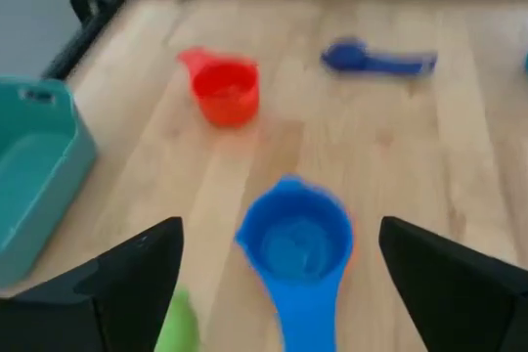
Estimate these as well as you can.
Compared with the jaws, is the blue cup seen at (294,239) on the left or the right? Reply in plain English.
Answer:
The blue cup seen at (294,239)? right.
the red measuring cup seen at (223,74) relative to the jaws, all three axes please
[millimetres] Reply in plain English.
Answer:
I'd say 45 mm left, 44 mm up and 284 mm forward.
Measured only along the gripper's pointing direction, how far away from the fingertips is the blue cup seen at (294,239), in millimetres? Reply in plain English.
Answer:
Roughly 136 mm.
